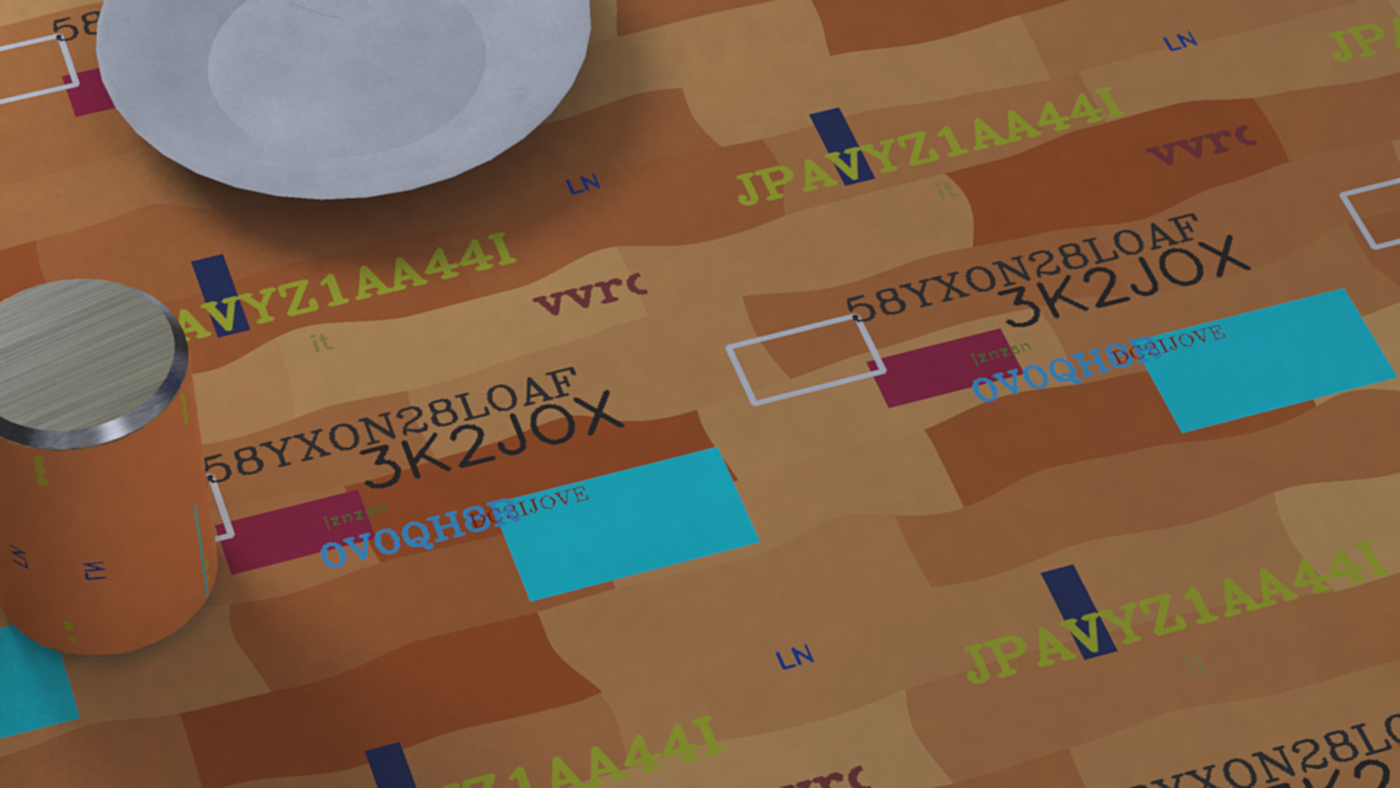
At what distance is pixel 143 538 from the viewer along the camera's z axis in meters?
1.413

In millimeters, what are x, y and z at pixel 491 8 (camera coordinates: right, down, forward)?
(-78, -145, 1655)

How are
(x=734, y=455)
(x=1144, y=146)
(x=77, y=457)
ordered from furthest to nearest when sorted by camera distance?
(x=1144, y=146), (x=734, y=455), (x=77, y=457)

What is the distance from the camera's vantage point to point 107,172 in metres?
1.607

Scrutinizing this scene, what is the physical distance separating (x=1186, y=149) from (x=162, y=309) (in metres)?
0.408

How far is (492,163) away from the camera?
1608 mm

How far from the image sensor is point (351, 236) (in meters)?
1.583

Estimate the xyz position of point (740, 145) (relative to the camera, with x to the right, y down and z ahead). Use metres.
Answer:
(0.015, -0.091, 1.613)

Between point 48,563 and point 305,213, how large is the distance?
224 mm

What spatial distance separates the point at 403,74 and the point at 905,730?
35.5 cm

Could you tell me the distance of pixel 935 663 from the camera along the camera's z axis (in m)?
1.447

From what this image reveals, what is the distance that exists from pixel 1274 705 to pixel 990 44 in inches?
12.84

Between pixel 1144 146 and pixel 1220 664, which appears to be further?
pixel 1144 146

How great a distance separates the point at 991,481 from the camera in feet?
4.924

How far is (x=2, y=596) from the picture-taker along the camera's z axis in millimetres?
1452

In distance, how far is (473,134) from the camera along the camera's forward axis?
1.601 m

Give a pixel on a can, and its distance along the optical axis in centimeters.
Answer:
[100,470], 138.2 centimeters

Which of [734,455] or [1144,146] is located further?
[1144,146]
